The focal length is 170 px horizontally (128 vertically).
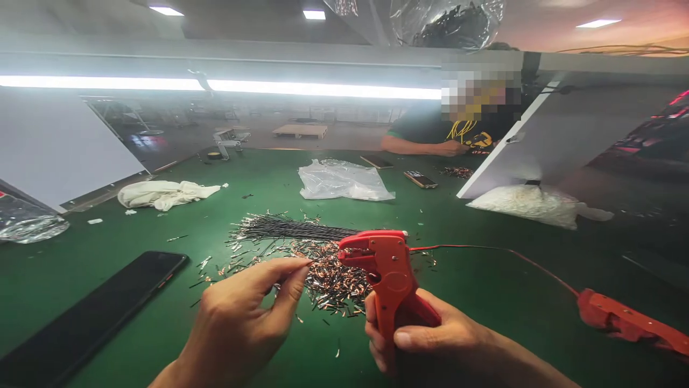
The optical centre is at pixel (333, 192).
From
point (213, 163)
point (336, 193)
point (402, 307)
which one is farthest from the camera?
point (213, 163)

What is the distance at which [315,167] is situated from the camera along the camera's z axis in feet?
1.77

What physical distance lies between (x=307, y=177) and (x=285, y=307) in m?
0.41

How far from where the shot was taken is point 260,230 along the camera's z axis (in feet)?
1.14

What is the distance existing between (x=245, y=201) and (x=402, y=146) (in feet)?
2.60

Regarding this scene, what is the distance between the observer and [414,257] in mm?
306

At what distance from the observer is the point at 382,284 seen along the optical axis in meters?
0.17

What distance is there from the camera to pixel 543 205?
37.7 cm

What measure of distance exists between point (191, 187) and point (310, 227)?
357mm

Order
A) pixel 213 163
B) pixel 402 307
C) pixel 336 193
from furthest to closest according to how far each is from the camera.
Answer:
1. pixel 213 163
2. pixel 336 193
3. pixel 402 307

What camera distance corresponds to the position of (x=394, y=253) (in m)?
0.17

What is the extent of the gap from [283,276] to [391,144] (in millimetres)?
931

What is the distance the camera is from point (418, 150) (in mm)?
804

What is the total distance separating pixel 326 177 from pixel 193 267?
38.1 centimetres

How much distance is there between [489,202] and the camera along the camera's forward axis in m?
0.43

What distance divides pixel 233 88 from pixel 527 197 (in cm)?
64.2

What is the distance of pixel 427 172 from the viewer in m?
0.65

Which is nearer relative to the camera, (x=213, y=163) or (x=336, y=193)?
(x=336, y=193)

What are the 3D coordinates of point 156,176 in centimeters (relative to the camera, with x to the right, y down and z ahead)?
(-58.4, -6.9, 56.2)

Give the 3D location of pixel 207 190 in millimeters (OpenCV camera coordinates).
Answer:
(-349, -8, 472)

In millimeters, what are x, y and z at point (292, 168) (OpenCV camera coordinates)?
(-149, -118, 632)

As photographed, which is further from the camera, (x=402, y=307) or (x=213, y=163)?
(x=213, y=163)
